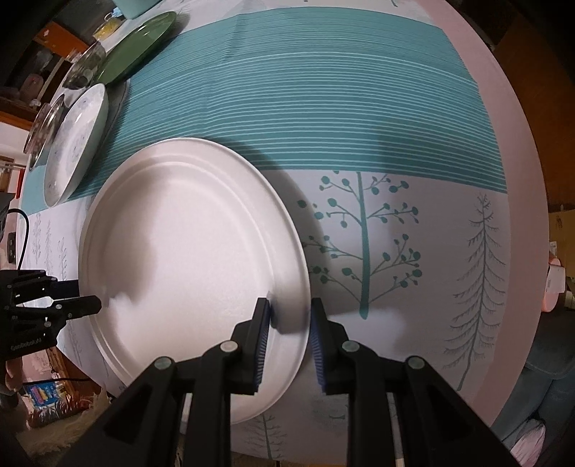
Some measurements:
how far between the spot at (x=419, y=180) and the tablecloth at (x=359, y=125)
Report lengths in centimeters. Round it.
6 centimeters.

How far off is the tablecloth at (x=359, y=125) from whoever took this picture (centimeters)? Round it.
13 centimeters.

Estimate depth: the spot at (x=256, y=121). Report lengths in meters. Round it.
0.14 meters.

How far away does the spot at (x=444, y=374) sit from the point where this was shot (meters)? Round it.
0.12 meters.

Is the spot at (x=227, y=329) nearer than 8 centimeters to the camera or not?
No.

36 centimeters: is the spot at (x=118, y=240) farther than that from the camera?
No.

